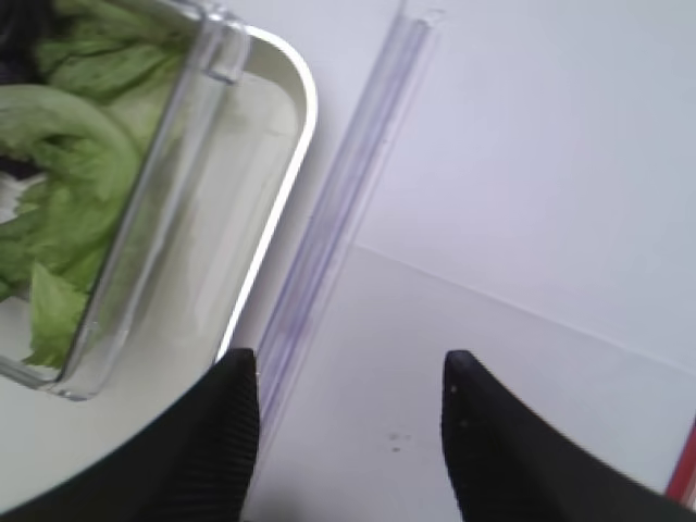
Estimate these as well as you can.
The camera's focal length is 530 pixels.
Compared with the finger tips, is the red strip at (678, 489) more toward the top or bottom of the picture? bottom
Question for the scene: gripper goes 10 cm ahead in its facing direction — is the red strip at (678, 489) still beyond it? no
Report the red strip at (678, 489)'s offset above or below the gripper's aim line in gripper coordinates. down: 9.0 cm
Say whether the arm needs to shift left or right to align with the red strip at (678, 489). right
